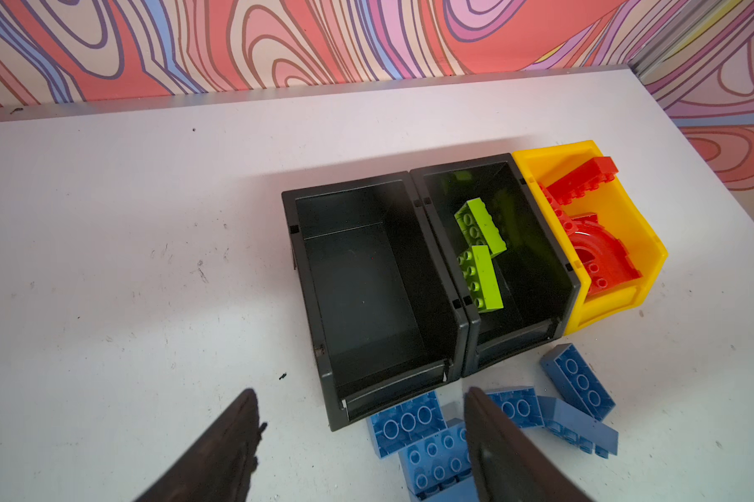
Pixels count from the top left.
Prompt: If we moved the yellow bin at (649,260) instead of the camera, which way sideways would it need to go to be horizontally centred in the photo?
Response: left

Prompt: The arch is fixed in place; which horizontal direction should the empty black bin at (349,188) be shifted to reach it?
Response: right

